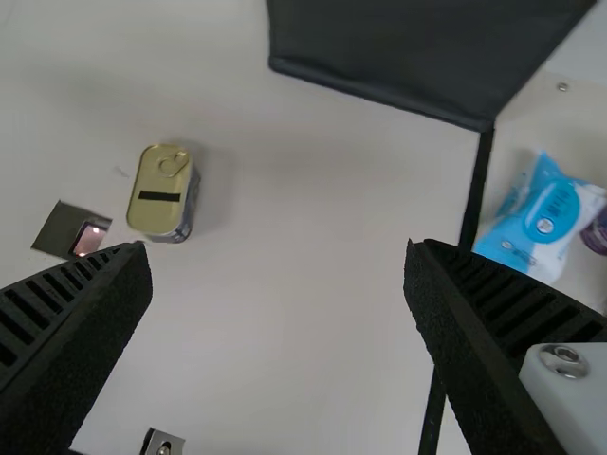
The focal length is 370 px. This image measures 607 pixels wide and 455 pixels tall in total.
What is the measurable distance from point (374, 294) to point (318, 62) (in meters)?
0.290

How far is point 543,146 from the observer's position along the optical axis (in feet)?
1.560

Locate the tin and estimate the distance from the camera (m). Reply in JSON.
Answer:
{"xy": [162, 192], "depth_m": 0.385}

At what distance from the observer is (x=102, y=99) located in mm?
468

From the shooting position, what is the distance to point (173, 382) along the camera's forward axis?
376 mm

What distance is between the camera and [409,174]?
0.454 metres

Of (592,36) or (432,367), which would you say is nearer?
(432,367)

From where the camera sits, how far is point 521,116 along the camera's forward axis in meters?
0.487

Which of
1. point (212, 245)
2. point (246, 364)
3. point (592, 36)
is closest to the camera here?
point (246, 364)

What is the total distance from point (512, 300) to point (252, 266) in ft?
1.143

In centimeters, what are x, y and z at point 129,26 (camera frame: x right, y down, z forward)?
(-23.8, -27.4, 50.2)

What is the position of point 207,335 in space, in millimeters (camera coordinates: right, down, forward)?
(-102, 114, 391)

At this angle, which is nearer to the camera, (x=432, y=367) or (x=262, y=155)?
(x=432, y=367)

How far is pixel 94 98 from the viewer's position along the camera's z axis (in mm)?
468

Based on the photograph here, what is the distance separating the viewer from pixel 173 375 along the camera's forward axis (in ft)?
1.240

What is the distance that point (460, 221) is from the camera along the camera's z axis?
0.440 m

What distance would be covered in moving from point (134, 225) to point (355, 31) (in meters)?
0.308

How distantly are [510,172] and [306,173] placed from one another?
255 millimetres
